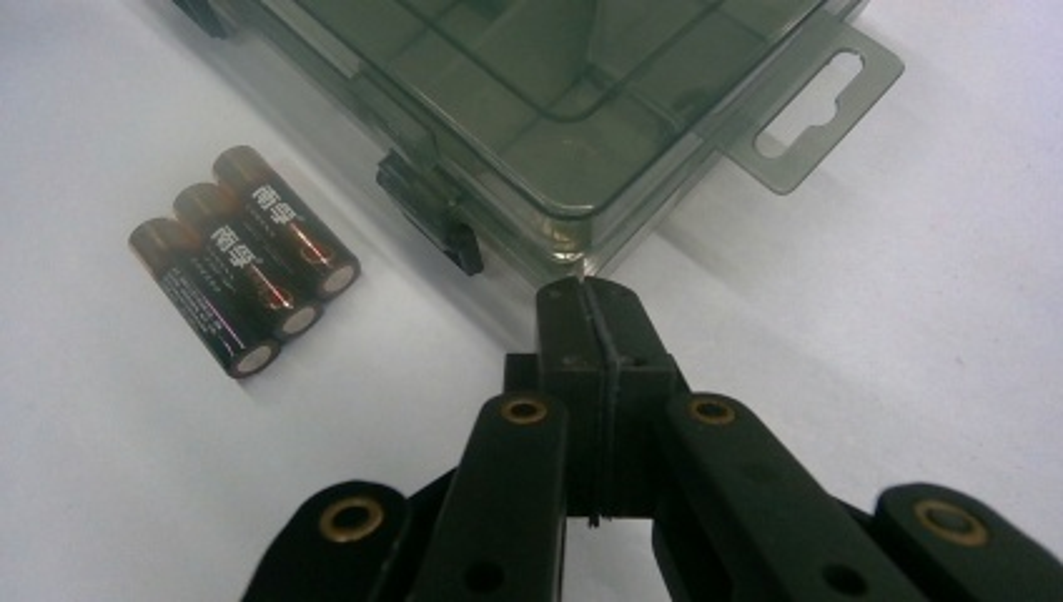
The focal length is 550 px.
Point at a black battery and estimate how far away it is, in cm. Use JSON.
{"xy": [274, 294], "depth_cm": 13.5}
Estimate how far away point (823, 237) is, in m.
0.14
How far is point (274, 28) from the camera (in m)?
0.13
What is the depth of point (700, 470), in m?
0.06
